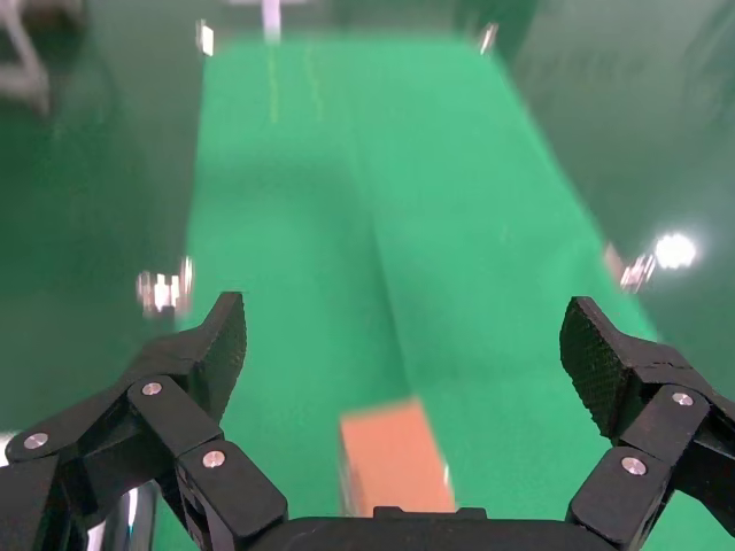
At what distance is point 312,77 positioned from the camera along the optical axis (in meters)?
0.95

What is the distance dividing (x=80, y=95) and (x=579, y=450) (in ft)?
6.08

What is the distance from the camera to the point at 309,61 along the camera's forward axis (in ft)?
3.25

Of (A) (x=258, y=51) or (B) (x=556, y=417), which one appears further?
(A) (x=258, y=51)

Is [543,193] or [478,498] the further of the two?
[543,193]

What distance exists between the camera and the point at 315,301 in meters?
0.64

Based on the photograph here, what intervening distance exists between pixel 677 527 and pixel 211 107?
0.90m

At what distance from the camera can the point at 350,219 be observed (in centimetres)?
72.9

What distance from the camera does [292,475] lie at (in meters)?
0.51

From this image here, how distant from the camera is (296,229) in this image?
2.358 ft

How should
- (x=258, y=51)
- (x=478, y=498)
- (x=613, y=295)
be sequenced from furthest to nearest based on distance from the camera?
(x=258, y=51), (x=613, y=295), (x=478, y=498)

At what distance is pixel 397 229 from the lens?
71.9cm

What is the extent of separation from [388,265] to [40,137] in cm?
142.8

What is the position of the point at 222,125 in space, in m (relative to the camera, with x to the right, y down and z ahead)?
(-0.249, -0.257, 0.865)

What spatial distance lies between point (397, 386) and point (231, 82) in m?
0.68

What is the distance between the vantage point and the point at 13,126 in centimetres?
158.6

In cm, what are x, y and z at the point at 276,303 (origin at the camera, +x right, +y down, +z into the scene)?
(-11.6, 3.6, 64.1)

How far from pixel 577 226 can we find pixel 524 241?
0.291 ft

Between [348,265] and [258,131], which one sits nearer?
[348,265]

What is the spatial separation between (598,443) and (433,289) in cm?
26.1

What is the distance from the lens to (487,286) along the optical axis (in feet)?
2.15

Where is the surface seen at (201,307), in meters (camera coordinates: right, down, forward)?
(-0.211, 0.040, 0.639)

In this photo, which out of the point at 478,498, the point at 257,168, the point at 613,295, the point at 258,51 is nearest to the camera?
the point at 478,498
